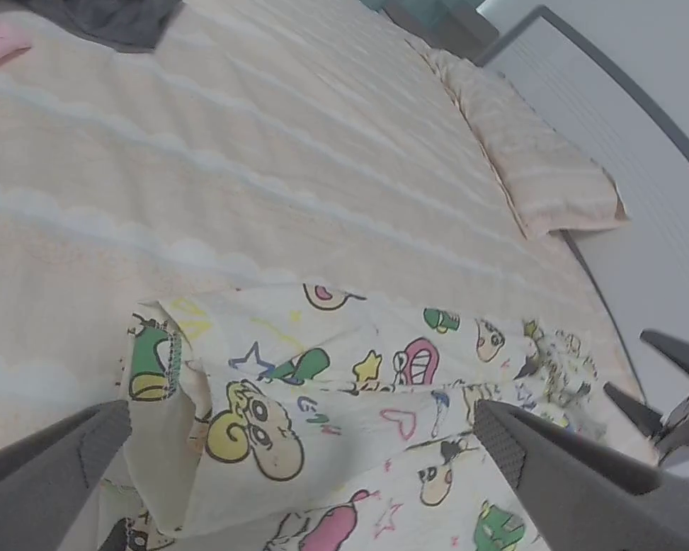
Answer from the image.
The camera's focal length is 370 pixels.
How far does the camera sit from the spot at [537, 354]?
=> About 15.9 in.
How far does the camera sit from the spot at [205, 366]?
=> About 5.6 in.
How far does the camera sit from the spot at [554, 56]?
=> About 42.6 in.
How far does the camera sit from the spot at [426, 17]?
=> About 57.3 in.
